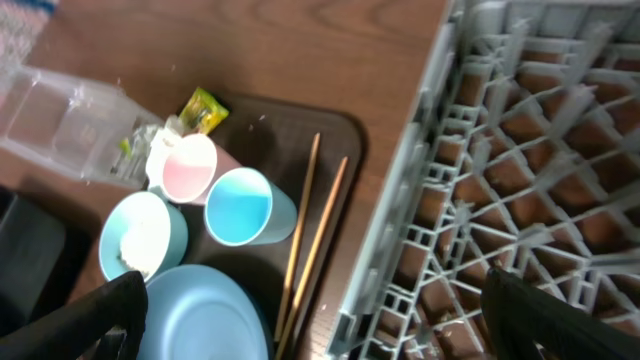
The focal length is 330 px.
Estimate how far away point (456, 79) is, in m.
0.34
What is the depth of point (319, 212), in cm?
36.7
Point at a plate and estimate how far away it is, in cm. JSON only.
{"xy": [203, 319], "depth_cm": 38.1}
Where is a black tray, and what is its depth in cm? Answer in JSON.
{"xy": [265, 134], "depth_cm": 42.4}
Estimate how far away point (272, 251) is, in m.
0.38
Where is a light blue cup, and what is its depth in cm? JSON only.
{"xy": [250, 209], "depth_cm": 36.6}
